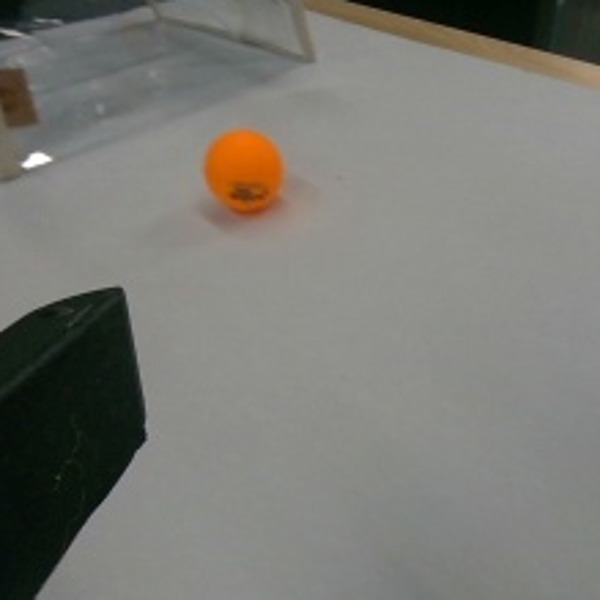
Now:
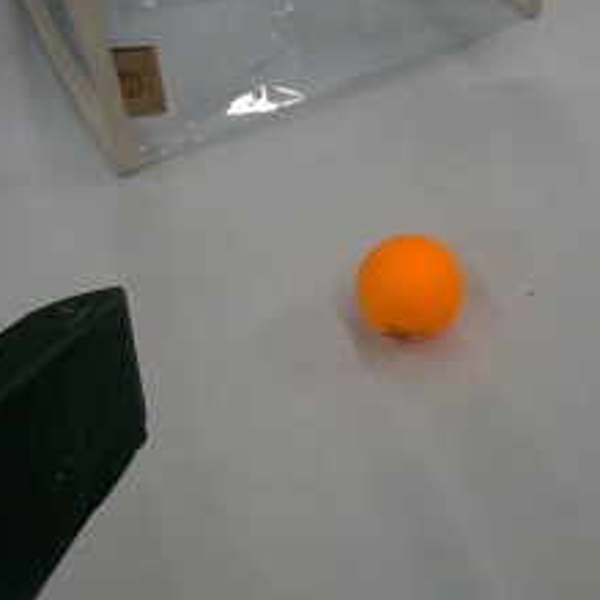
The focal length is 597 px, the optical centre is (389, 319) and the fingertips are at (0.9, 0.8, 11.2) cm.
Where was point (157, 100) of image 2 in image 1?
[30, 112]
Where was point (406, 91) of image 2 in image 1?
[226, 107]
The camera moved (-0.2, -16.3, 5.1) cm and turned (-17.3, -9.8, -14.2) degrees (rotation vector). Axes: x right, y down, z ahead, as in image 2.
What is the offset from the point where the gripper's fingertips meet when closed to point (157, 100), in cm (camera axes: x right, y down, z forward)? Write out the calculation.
In image 1: (30, 112)
Lens distortion: small
Without the rotation = (30, 112) rotated by (17.3, 9.8, 14.2) degrees = (194, -175)
Disparity in y = -175 - 100 = -275 px
Pixels from centre = -175 - 319 = -494 px
Depth = (focal length * move down - pixels from centre * move ahead) / disparity = (597 * (-16.3) - (-494) * 5.1) / (-275) = (-9731.1 - (-2519.4)) / (-275) = -7211.7 / (-275) = 26.2 cm
Right of the camera = (x - centre x) * depth / focal length = (157 - 389) * 26.2 / 597 = -10.2 cm
Down from the camera = (y - centre y) * depth / focal length = (100 - 319) * 26.2 / 597 = -9.6 cm
Offset = (right, down, depth) - fingertips = (-10.2, -9.6, 26.2) - (0.9, 0.8, 11.2) = (-11.1, -10.4, 15.0) cm
If I closed now, would that point be between the fingertips? no
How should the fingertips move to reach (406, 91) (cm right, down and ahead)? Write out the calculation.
In image 1: (226, 107)
Lens distortion: small
Without the rotation = (226, 107) rotated by (17.3, 9.8, 14.2) degrees = (402, -146)
Disparity in y = -146 - 91 = -237 px
Pixels from centre = -146 - 319 = -465 px
Depth = (focal length * move down - pixels from centre * move ahead) / disparity = (597 * (-16.3) - (-465) * 5.1) / (-237) = (-9731.1 - (-2371.5)) / (-237) = -7359.6 / (-237) = 31.1 cm
Right of the camera = (x - centre x) * depth / focal length = (406 - 389) * 31.1 / 597 = 0.9 cm
Down from the camera = (y - centre y) * depth / focal length = (91 - 319) * 31.1 / 597 = -11.9 cm
Offset = (right, down, depth) - fingertips = (0.9, -11.9, 31.1) - (0.9, 0.8, 11.2) = (0.0, -12.7, 19.9) cm
If I closed now, would that point be between the fingertips? no
